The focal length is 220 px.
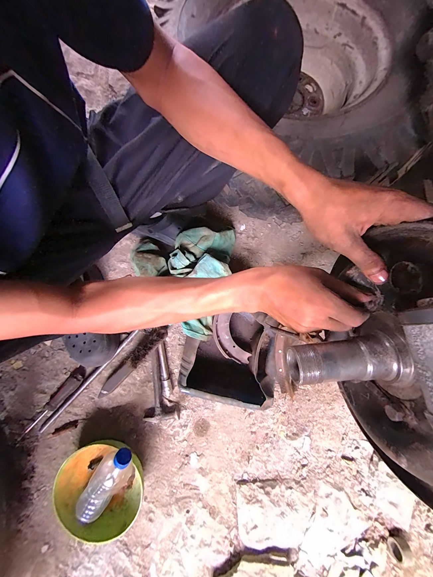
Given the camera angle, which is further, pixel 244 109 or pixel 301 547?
pixel 301 547

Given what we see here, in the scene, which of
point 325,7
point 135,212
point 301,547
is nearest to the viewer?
point 135,212

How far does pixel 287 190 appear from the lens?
0.238m

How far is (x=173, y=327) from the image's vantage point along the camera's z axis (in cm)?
60.4

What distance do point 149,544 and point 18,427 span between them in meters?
0.423

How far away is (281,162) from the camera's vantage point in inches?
9.01

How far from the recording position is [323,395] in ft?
1.911

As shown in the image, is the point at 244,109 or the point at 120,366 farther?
the point at 120,366

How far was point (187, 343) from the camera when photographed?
544 mm

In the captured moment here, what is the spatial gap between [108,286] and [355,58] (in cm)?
88.6

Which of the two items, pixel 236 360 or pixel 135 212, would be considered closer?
pixel 135 212

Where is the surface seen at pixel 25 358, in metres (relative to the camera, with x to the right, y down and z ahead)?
(-0.491, 0.179, 0.558)

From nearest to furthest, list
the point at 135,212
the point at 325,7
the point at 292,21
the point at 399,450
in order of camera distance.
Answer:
the point at 399,450, the point at 292,21, the point at 135,212, the point at 325,7

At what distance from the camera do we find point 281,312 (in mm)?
244

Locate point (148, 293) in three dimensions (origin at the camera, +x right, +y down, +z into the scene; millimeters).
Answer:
(-86, 7, 275)

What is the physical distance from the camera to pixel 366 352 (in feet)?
0.717

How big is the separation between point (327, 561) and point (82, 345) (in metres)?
0.784

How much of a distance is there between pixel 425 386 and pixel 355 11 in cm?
94.1

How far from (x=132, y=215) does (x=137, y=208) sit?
0.059 feet

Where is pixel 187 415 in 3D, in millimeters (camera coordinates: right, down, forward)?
(-76, 332, 567)

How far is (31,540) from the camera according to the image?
504 mm

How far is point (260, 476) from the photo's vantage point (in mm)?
542

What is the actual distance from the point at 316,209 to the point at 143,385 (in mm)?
561
